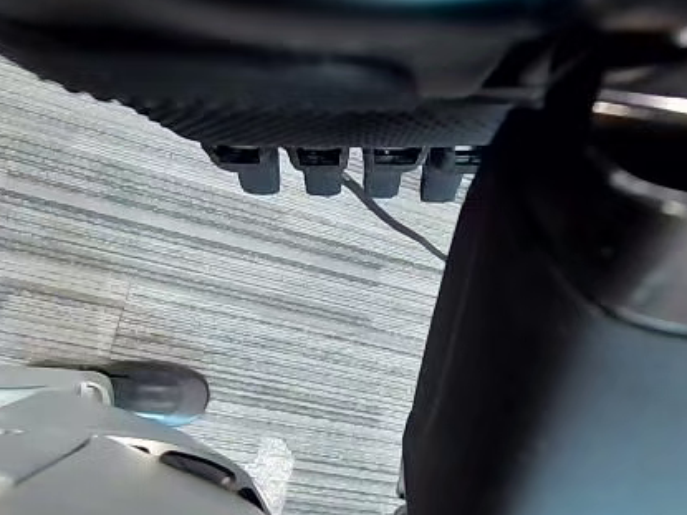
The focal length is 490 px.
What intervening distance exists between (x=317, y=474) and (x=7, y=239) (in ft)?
1.492

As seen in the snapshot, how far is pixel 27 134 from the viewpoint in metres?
0.575

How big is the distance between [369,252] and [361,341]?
0.399 feet

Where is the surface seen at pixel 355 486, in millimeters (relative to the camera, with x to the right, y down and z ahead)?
(15, 295, 636)

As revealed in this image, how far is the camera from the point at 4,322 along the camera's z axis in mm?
551

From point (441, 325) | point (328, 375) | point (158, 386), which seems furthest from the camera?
point (328, 375)

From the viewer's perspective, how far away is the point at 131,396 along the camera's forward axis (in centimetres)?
54.1

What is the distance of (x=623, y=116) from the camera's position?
45 mm

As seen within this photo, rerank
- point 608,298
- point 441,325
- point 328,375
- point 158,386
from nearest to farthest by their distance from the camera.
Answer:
point 608,298
point 441,325
point 158,386
point 328,375

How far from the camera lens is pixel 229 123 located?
0.075 meters

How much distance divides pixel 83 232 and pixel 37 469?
469 mm

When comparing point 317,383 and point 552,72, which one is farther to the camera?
point 317,383

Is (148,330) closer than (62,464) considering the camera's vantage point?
No

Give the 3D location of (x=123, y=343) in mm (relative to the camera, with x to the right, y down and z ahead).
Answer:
(-255, 100, 579)

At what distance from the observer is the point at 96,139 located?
0.592m

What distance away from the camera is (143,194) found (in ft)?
1.967

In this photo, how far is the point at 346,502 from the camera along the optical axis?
63.1 centimetres

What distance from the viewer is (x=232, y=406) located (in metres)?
0.605

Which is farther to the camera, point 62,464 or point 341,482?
point 341,482

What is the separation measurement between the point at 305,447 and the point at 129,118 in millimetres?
459

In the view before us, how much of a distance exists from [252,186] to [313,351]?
1.720ft

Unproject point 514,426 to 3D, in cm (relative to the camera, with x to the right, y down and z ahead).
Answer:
(1.7, 1.7, 5.0)

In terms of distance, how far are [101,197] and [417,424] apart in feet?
1.984
